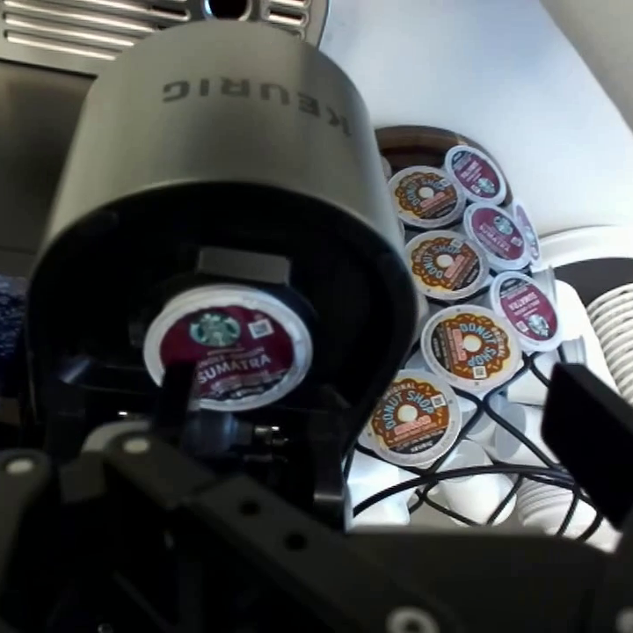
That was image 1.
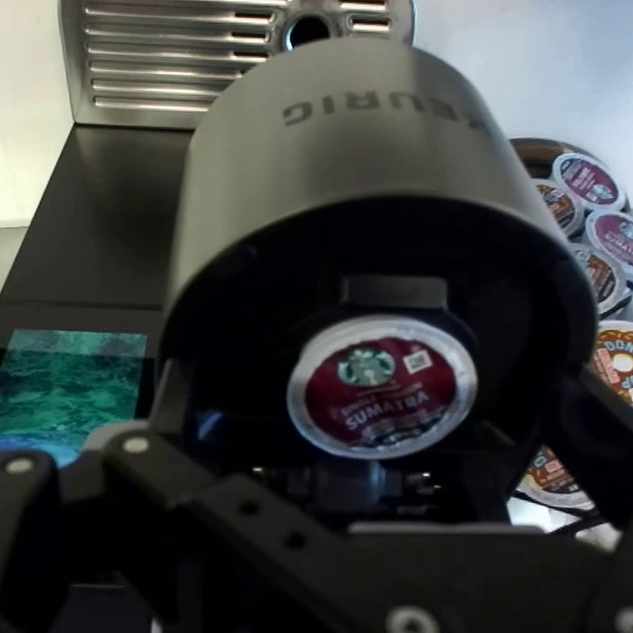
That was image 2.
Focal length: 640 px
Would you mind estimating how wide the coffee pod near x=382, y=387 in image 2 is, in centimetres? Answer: approximately 5.0 cm
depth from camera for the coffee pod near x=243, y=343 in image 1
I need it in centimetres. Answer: approximately 19.0 cm
